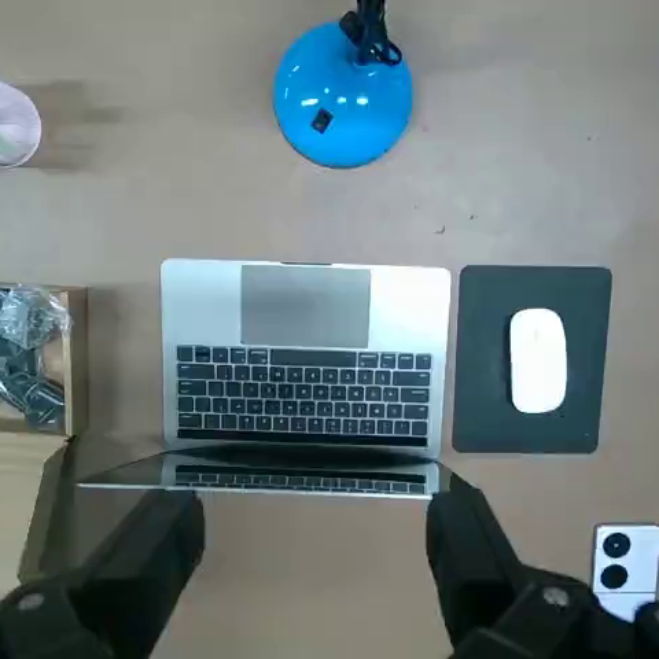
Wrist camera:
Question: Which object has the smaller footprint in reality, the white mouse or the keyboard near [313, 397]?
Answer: the white mouse

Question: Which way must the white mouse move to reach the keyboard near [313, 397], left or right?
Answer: left

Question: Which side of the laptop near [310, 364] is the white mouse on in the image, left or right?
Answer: right

